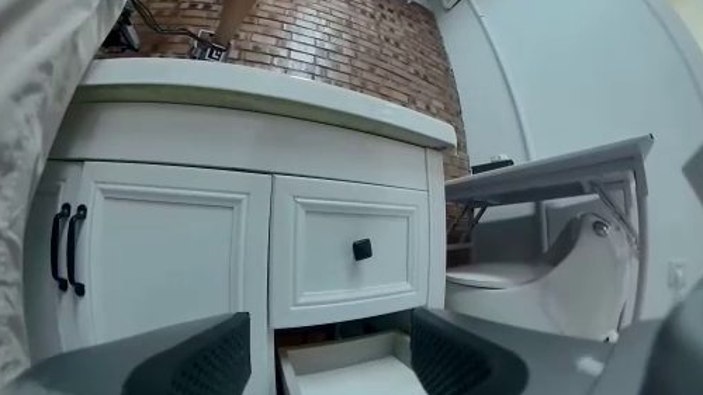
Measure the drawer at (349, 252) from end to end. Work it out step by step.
Actual span ≈ 21.3 cm
Edge pixels: (349, 183), (349, 319)
Apparent span = 319 − 183 = 136 px
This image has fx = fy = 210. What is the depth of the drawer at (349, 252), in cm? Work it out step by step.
Distance = focal length × actual span ÷ apparent span = 210 × 21.3 ÷ 136 = 32.9 cm
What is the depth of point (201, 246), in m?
0.254
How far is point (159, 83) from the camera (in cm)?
21.7
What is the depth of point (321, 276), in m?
0.303
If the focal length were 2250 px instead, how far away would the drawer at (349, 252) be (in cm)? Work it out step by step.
Distance = focal length × actual span ÷ apparent span = 2250 × 21.3 ÷ 136 = 352.4 cm
